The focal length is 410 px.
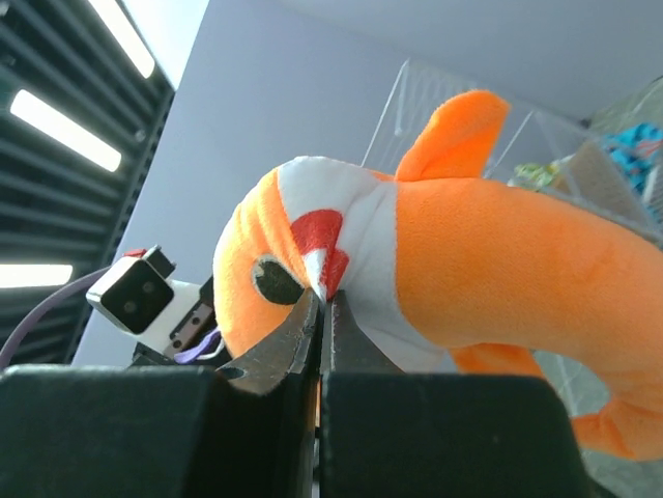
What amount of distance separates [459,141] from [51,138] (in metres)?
3.426

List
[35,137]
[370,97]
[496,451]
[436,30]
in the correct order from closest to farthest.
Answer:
[496,451] → [436,30] → [370,97] → [35,137]

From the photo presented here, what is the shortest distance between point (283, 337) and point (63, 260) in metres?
3.944

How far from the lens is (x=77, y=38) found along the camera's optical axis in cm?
268.9

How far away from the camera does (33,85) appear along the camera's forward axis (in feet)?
8.412

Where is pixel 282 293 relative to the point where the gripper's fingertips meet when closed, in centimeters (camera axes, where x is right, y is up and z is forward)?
(-1.7, 0.0, 1.0)

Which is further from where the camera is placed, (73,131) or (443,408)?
(73,131)

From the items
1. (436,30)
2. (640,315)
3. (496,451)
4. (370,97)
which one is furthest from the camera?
(370,97)

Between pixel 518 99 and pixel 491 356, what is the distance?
36.67 inches

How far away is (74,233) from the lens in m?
3.328

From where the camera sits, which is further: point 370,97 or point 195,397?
point 370,97

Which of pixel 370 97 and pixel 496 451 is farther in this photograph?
pixel 370 97

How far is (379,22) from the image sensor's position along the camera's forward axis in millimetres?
848

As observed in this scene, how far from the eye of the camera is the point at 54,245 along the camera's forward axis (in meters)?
3.191

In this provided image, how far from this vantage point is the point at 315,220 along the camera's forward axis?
140 mm

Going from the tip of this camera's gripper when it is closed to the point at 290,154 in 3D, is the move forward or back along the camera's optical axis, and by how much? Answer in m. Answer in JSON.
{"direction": "forward", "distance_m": 0.719}

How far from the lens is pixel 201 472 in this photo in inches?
1.28

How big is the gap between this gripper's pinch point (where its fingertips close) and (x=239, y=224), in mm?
47

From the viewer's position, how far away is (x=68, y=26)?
2.604 metres

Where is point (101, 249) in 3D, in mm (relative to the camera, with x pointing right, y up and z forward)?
(-2177, -24, 3690)

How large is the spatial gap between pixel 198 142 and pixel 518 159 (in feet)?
2.323

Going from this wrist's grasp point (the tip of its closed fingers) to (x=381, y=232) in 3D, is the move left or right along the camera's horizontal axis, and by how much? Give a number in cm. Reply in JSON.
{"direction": "right", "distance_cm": 2.0}

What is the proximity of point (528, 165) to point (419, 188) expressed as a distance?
84.8cm

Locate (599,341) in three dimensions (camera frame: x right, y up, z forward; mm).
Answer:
(92, -34, 143)

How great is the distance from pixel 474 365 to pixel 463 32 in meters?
0.816

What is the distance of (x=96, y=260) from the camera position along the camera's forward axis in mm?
3692

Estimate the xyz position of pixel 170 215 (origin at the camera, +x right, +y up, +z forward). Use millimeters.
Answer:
(-348, 65, 836)
